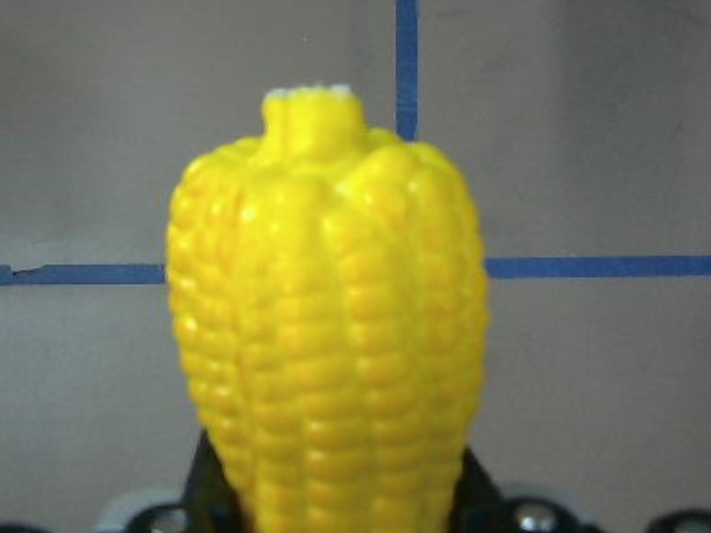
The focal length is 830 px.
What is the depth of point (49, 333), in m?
0.399
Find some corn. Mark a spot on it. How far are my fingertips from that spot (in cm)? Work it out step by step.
Where the fingertips would meet: pixel (325, 450), depth ≈ 16.0 cm
Corn: pixel (328, 281), depth ≈ 11.8 cm
Forward = object depth - fingertip depth = 11.8 - 16.0 = -4.2 cm
Right of the fingertips ≈ -0.3 cm
Down from the fingertips ≈ -3.9 cm
Straight-line distance = sqrt(forward^2 + right^2 + down^2) = sqrt((-4.2)^2 + (-0.3)^2 + (-3.9)^2) = 5.7 cm
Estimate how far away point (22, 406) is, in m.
0.406
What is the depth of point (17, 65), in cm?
37.9
